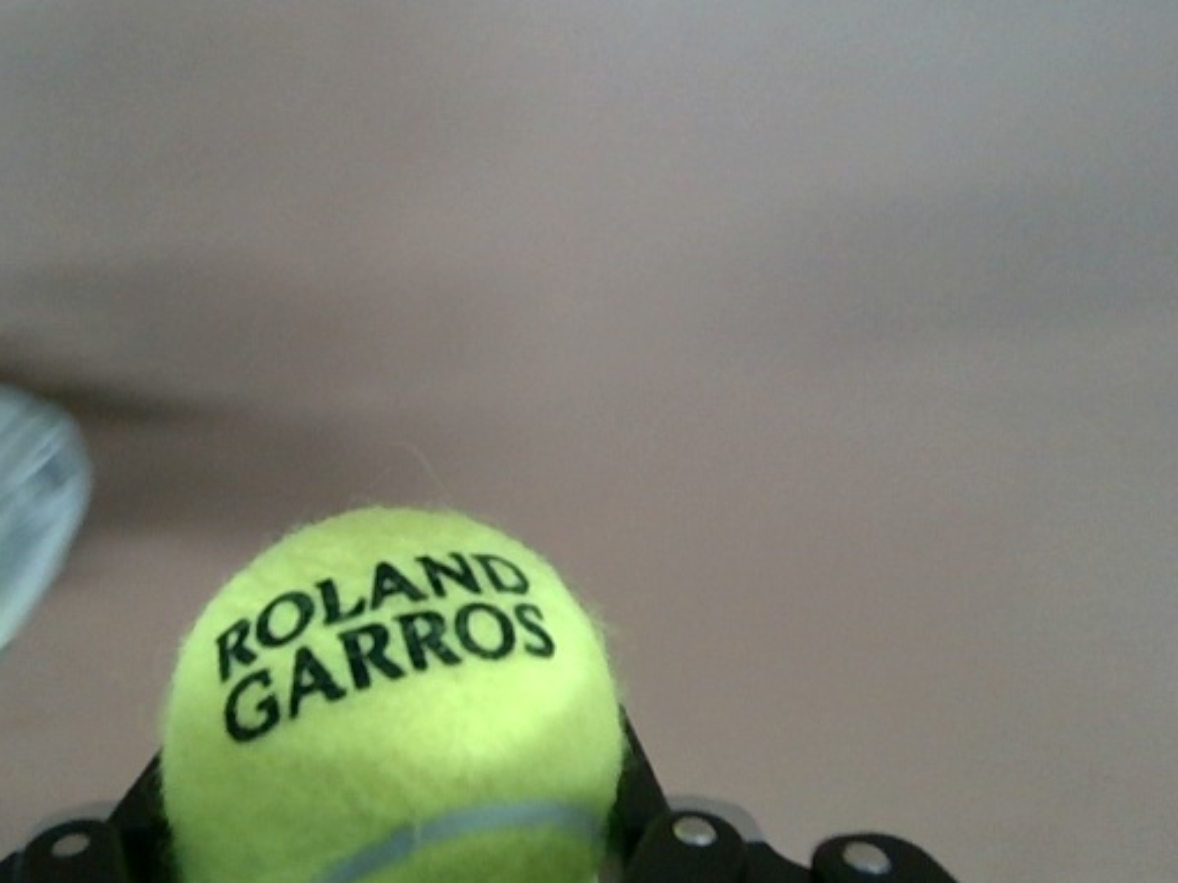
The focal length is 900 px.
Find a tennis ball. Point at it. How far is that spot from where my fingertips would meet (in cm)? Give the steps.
Where the fingertips would meet: pixel (406, 738), depth ≈ 16.4 cm
Tennis ball: pixel (396, 731), depth ≈ 10.6 cm
Forward = object depth − fingertip depth = 10.6 − 16.4 = -5.8 cm
Right of the fingertips ≈ 0.3 cm
Down from the fingertips ≈ -2.2 cm
Straight-line distance = √(forward² + right² + down²) = √((-5.8)² + 0.3² + (-2.2)²) = 6.2 cm
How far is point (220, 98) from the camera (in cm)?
31.9
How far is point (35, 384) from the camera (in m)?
0.37
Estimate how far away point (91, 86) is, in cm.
31.5
